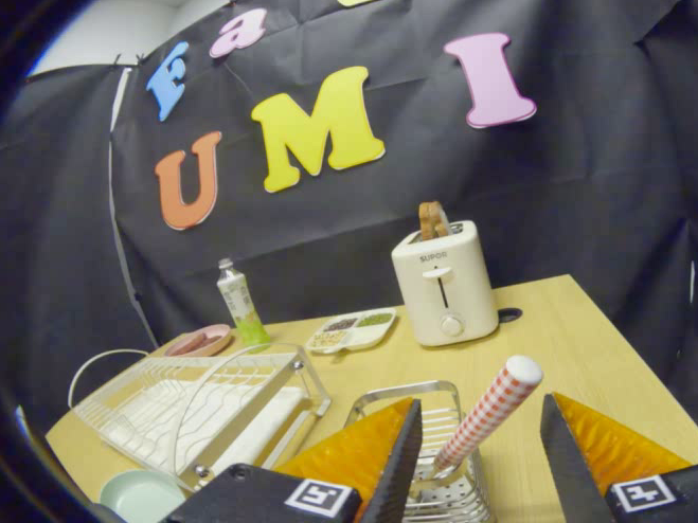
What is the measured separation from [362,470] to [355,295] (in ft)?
2.39

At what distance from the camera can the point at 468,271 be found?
0.41m

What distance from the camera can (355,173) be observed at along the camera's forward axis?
75.9 centimetres

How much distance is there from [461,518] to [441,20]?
3.152 ft

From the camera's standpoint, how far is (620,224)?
1.713ft

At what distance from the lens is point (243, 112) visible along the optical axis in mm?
846

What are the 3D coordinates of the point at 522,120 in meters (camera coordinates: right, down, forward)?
(0.328, -0.344, 0.579)

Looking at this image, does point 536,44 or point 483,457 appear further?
point 536,44

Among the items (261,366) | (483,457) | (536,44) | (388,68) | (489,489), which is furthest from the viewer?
(388,68)

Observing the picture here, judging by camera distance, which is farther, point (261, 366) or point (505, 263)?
point (505, 263)

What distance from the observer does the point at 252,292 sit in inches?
36.69

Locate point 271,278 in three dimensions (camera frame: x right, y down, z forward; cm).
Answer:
(-21.2, 5.0, 89.9)

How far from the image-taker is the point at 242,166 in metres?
0.87

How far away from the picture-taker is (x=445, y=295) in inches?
16.61

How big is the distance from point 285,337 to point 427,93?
68.5cm

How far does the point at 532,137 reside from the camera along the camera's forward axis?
57.8 centimetres

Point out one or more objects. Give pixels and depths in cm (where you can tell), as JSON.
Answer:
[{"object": "pink shallow dish", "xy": [198, 342]}, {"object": "small silver wire basket", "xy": [443, 483]}, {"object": "red-and-white checked handle", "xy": [489, 413]}, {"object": "cream-white toaster", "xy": [443, 284], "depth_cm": 41.9}, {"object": "pale wooden table", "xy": [601, 377], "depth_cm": 23.2}, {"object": "small green-and-white bottle", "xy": [242, 304], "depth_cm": 68.0}]

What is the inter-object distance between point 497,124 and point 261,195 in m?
0.60
